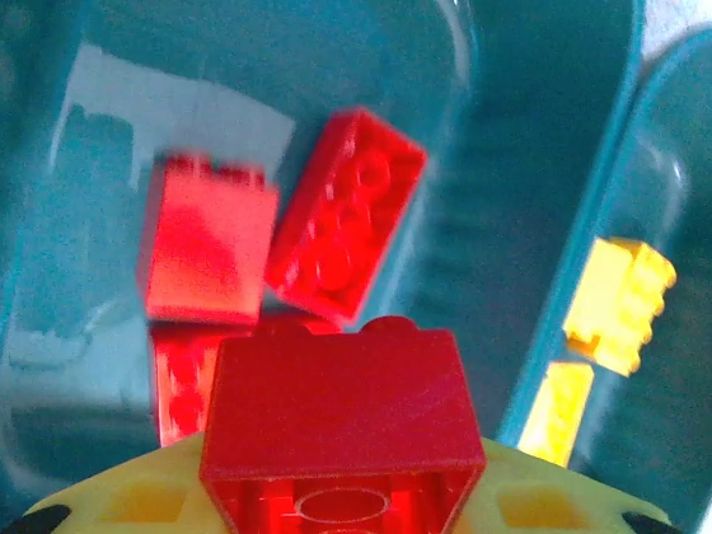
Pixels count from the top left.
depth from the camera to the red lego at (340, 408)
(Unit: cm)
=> Roughly 6.2 cm.
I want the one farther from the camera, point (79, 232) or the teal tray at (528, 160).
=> The teal tray at (528, 160).
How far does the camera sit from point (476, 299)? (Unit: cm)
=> Roughly 17.9 cm.
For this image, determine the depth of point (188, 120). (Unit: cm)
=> Roughly 15.4 cm.
